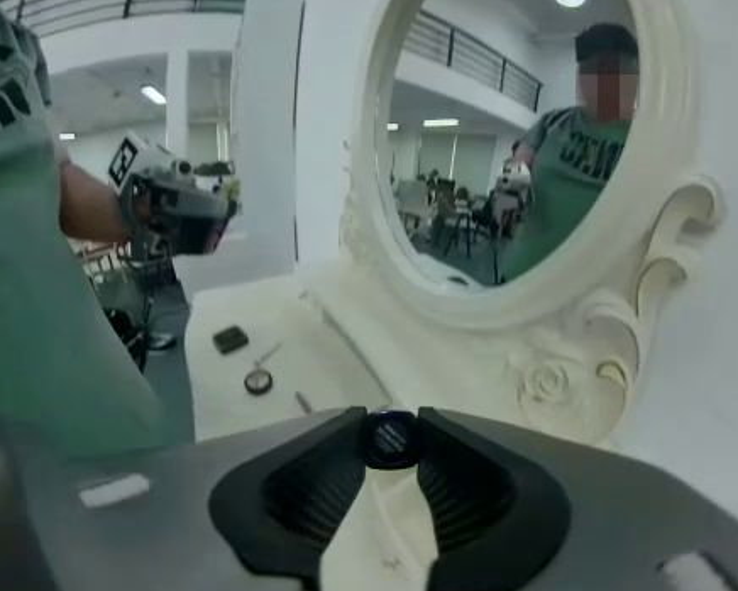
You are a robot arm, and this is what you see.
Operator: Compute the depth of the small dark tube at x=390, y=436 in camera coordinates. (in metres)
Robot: 0.104 m
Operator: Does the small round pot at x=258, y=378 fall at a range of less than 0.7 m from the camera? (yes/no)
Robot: Yes
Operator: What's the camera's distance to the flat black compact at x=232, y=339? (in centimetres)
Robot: 51.8 cm
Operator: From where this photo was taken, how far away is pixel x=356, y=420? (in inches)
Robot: 4.0 in
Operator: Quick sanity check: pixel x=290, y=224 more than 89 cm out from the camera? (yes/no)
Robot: Yes
